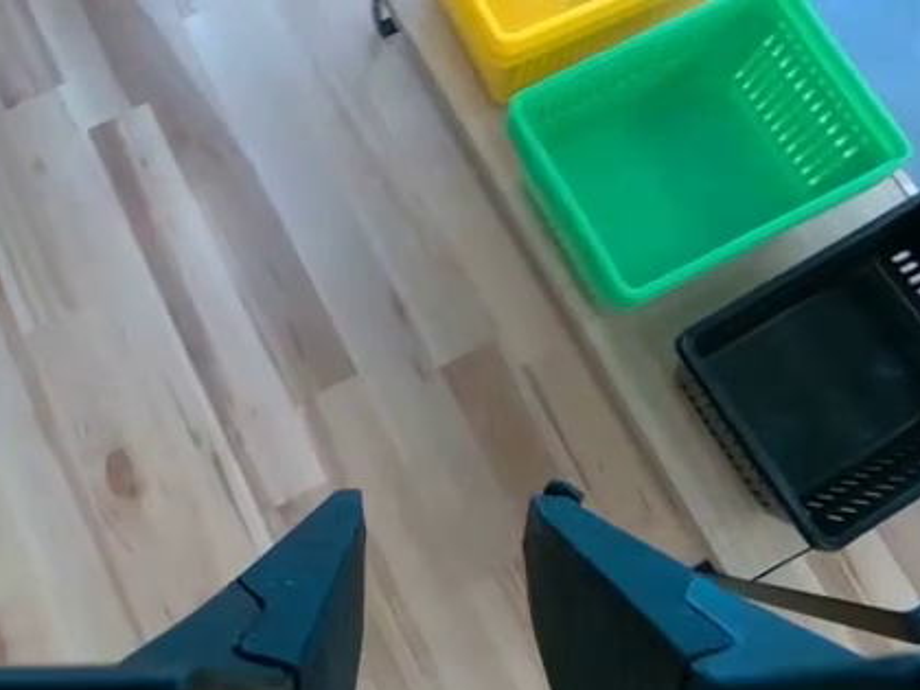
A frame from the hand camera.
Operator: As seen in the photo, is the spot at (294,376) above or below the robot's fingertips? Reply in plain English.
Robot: In the photo, the spot at (294,376) is above the robot's fingertips.
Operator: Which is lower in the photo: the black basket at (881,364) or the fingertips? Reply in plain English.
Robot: The fingertips are lower in the photo.
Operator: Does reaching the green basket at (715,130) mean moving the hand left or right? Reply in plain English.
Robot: I'm going with right.
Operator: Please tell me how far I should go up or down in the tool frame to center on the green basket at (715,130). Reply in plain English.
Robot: Should be 5.7 cm up.
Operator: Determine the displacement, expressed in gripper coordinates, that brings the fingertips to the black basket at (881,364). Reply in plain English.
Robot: You'd move 25.5 cm right, 5.9 cm down and 25.9 cm forward.
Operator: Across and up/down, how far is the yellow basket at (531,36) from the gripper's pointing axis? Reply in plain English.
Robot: It's 6.4 cm right and 10.0 cm up.
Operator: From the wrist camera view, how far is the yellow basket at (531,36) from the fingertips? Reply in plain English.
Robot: I estimate 31.6 cm.
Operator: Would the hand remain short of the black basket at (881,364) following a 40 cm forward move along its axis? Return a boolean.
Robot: false
